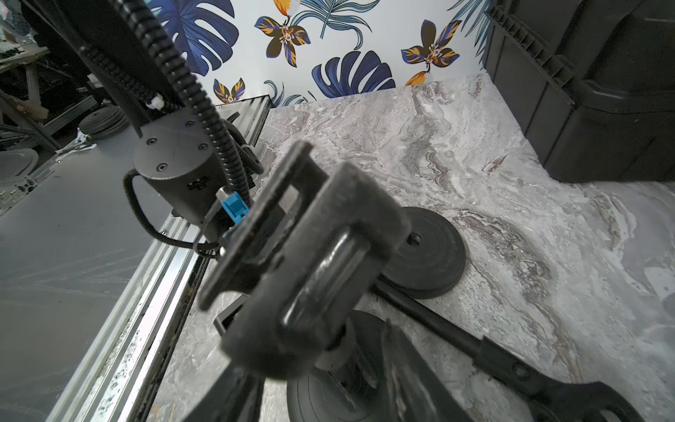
Prompt: Distance from the end of the fingers to the short glossy black pole near x=436, y=321, please. Measure in cm. Leave out the unit.
Response: 16.5

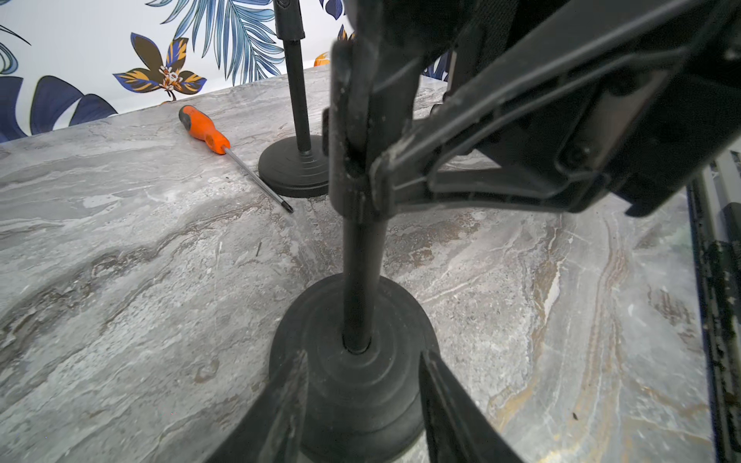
Prompt: Distance from the end of the fingers to the thin black pole near x=359, y=281, please. Measure in cm. Leave out the unit.
Response: 2.9

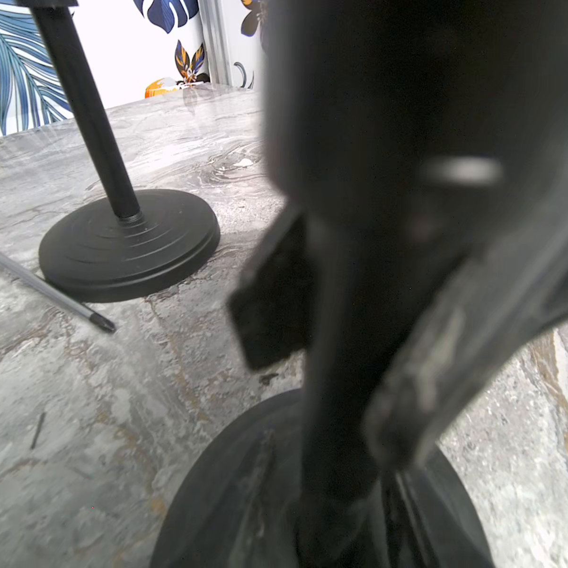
Prompt: Distance from the end of the fingers to the upright black microphone stand near x=128, y=241, please. Measure in cm. Leave out the unit.
Response: 18.6

